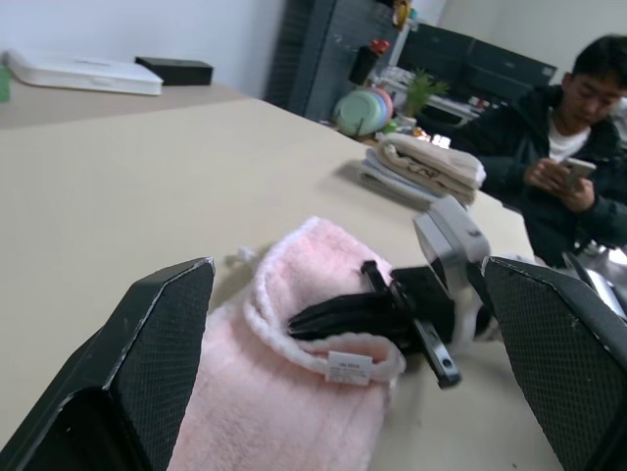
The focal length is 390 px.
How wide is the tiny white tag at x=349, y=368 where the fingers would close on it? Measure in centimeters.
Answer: 1.7 centimeters.
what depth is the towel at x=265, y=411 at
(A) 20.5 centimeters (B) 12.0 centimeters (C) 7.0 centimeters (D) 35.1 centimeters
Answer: (A) 20.5 centimeters
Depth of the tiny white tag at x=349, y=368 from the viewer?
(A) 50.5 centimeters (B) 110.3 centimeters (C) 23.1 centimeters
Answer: (C) 23.1 centimeters
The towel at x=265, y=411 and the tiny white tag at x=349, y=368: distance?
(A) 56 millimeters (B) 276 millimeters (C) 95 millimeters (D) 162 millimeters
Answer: (A) 56 millimeters
